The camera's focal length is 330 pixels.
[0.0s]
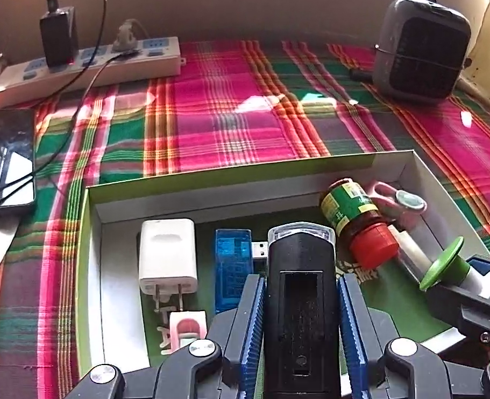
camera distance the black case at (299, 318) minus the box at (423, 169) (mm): -127
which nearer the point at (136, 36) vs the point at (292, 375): point at (292, 375)
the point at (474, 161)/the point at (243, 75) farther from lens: point at (243, 75)
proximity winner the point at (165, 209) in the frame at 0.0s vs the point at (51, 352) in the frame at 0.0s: point at (51, 352) in the frame at 0.0s
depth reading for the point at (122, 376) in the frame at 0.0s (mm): 71
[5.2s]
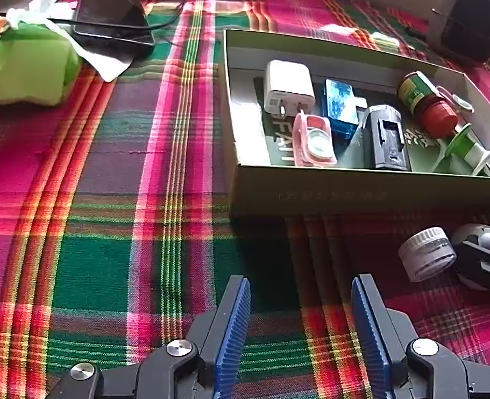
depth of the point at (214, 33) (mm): 282
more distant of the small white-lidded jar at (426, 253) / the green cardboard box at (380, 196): green cardboard box
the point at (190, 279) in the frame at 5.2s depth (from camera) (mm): 143
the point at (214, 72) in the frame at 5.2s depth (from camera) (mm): 248
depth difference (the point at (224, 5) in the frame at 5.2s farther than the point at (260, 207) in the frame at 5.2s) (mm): 192
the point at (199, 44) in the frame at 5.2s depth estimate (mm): 271
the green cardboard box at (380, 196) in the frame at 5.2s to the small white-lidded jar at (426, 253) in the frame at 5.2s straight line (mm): 39
